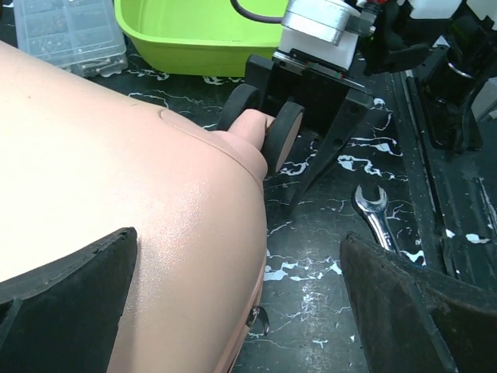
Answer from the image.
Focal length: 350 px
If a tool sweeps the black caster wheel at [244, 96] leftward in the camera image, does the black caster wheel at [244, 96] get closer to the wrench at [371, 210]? no
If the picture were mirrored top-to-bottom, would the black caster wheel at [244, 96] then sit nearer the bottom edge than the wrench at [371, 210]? yes
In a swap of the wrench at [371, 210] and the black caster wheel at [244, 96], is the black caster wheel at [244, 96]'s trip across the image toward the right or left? right
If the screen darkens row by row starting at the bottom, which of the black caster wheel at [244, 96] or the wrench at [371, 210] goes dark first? the wrench
